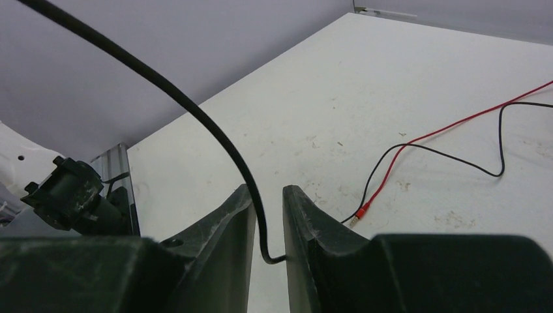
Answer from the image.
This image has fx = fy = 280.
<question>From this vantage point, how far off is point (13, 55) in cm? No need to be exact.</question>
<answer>54 centimeters</answer>
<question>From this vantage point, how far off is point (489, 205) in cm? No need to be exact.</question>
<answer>30 centimeters</answer>
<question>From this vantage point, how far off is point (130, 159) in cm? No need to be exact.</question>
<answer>65 centimeters</answer>
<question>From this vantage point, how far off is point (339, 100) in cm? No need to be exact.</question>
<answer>53 centimeters</answer>
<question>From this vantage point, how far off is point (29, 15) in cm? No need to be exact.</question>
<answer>52 centimeters</answer>
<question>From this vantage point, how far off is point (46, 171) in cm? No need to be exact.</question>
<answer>39 centimeters</answer>
